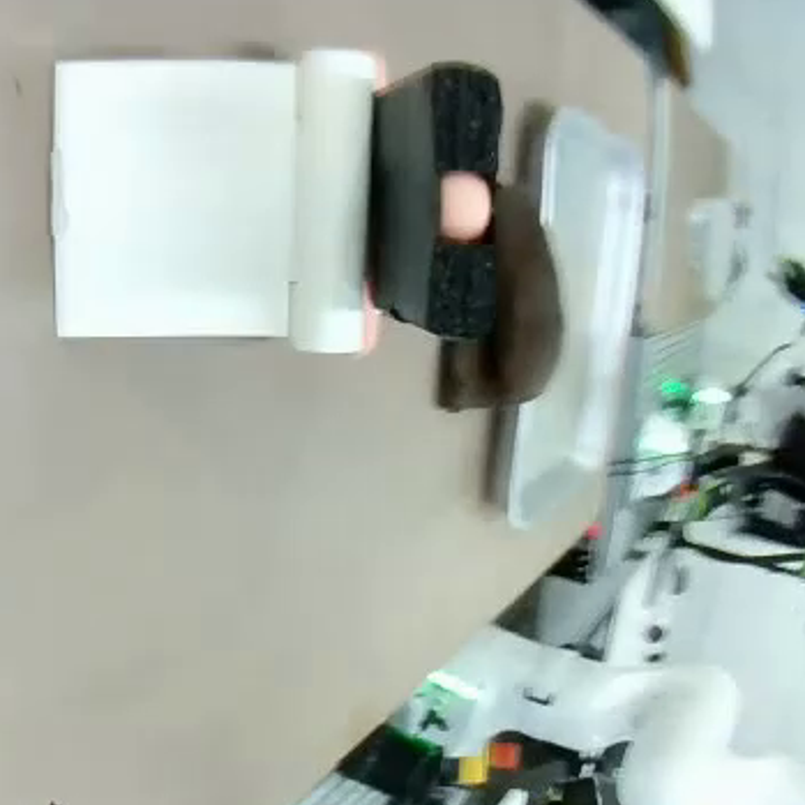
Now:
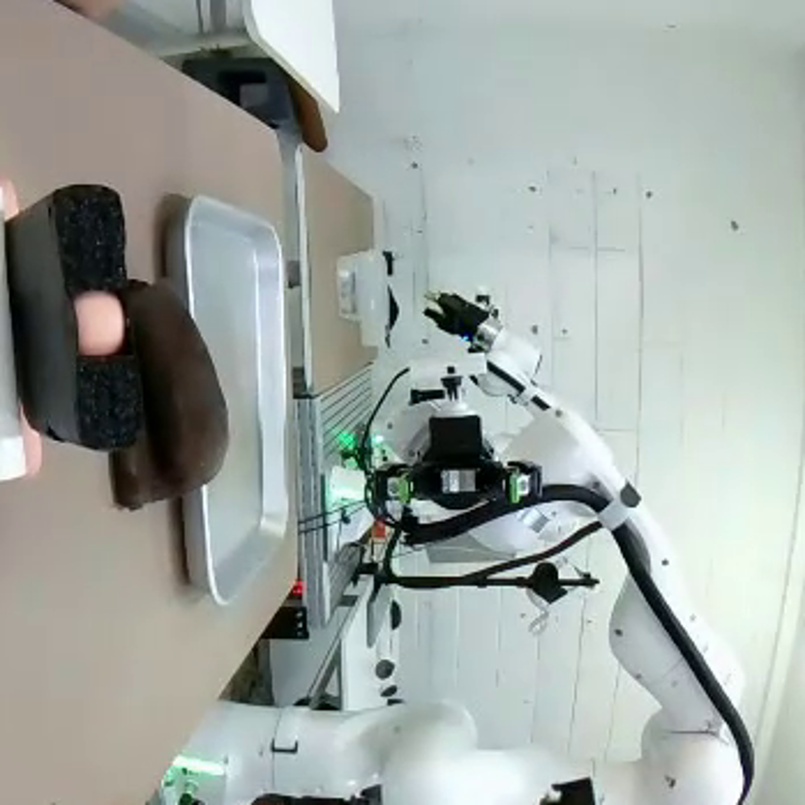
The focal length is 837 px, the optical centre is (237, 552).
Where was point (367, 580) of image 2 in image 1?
[659, 538]
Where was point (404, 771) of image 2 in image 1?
[650, 752]
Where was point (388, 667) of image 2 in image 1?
[659, 633]
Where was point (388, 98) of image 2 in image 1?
[755, 49]
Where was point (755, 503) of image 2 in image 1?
out of view
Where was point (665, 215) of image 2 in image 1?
out of view
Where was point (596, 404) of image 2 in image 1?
out of view
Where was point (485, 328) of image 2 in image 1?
out of view
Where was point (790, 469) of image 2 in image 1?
out of view
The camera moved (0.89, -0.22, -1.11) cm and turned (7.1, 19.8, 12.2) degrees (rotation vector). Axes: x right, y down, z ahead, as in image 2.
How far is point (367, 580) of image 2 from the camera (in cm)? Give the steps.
In image 1: (659, 538)
Lens distortion: too large to triangulate
Depth ≈ 265.9 cm
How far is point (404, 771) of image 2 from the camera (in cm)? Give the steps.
In image 1: (650, 752)
Lens distortion: too large to triangulate
Depth ≈ 93.1 cm
